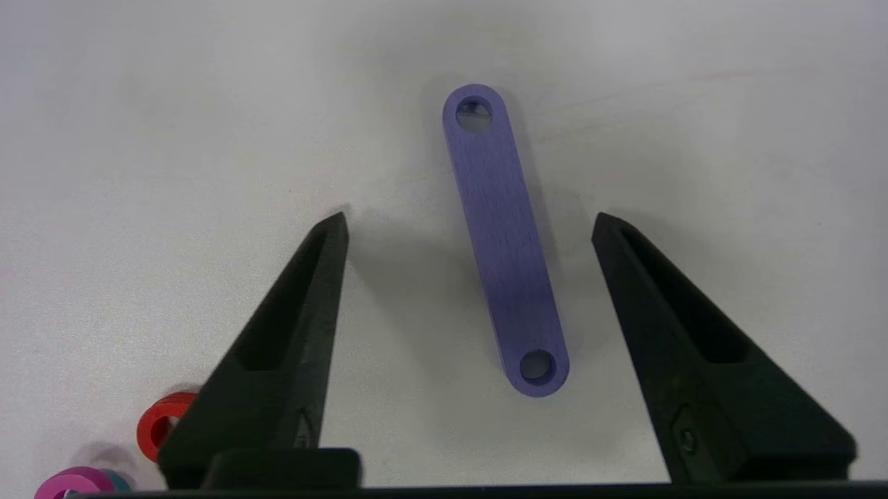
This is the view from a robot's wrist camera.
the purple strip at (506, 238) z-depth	12.4 cm
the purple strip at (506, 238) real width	1.9 cm
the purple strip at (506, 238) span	8.8 cm
